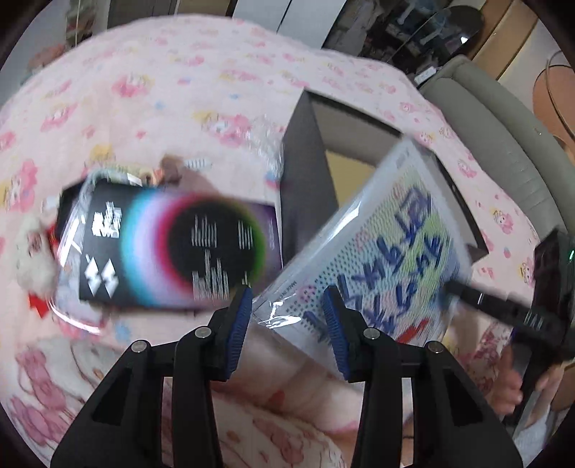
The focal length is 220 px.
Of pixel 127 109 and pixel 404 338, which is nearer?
pixel 404 338

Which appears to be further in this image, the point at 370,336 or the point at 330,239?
the point at 330,239

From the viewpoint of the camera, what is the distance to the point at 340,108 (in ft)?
0.97

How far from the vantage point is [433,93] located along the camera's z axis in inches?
36.16

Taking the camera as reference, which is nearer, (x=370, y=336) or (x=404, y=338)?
(x=370, y=336)

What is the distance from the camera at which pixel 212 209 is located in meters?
0.19

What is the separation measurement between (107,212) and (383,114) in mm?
741

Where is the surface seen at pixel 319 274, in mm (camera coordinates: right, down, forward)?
(19, 22, 120)

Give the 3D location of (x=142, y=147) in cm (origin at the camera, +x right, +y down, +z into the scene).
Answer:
(-19.0, -11.5, 23.0)

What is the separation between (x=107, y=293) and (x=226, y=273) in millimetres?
101

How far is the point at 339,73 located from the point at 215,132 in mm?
693

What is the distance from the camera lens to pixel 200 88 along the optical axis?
332 mm

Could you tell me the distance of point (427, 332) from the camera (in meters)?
0.14

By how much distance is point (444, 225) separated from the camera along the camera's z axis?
152 mm

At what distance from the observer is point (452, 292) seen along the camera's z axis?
5.41 inches

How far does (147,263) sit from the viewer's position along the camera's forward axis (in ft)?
0.47

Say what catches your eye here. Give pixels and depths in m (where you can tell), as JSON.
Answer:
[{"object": "crumpled clear bag", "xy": [259, 140]}, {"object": "rainbow ring", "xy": [173, 245]}, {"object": "pink printed bedding", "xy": [162, 72], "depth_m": 0.320}, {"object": "white plush toy", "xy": [32, 259]}]

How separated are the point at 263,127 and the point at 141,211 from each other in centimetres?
24.9
